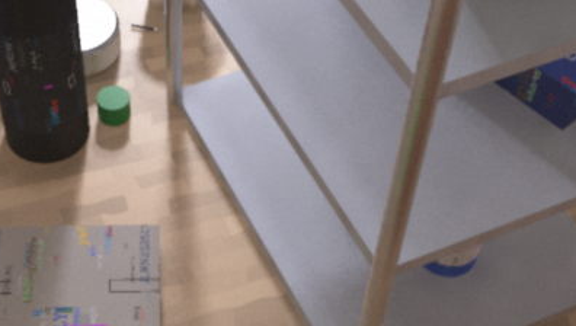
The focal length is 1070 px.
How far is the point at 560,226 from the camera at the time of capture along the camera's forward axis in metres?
0.91

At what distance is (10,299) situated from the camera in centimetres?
79.8

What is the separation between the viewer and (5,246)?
32.57 inches

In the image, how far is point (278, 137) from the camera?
947mm

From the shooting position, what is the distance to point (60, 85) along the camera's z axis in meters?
0.86

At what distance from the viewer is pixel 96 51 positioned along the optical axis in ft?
3.19
